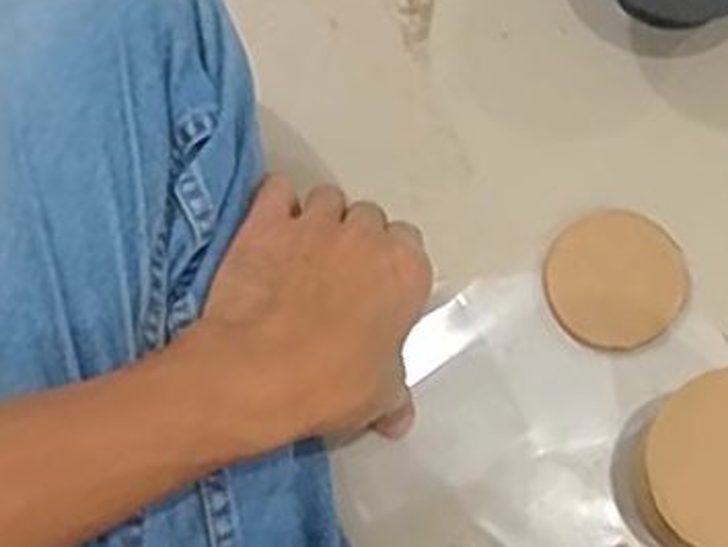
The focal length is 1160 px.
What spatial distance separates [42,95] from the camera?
481 mm

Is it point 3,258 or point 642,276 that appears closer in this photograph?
point 3,258

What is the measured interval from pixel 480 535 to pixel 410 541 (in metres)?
0.03

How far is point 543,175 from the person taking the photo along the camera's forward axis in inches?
23.44

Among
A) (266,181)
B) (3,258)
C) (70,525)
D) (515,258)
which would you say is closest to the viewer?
(70,525)

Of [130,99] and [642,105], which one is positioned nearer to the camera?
[130,99]

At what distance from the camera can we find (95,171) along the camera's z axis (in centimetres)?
47.8

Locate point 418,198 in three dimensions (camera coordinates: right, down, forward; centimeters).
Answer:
(2.8, -3.8, 59.7)

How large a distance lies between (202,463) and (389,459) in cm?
15.8

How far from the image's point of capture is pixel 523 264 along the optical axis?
0.58m

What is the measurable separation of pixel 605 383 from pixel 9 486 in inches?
11.48

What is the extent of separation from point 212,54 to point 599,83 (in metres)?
0.21

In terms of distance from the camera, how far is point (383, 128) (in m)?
0.61

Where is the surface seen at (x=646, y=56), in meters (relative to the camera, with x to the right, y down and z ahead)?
(0.150, -0.115, 0.607)

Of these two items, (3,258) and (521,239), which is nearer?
(3,258)

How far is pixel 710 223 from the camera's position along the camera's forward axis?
582 millimetres

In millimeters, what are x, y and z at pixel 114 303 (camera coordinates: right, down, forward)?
(-99, 12, 474)

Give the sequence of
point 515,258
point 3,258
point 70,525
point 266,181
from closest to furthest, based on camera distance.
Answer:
1. point 70,525
2. point 3,258
3. point 266,181
4. point 515,258

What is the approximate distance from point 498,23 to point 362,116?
90mm

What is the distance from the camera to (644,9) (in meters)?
0.58

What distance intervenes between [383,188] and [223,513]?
196 millimetres

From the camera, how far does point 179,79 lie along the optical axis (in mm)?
500

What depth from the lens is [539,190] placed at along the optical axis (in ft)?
1.95
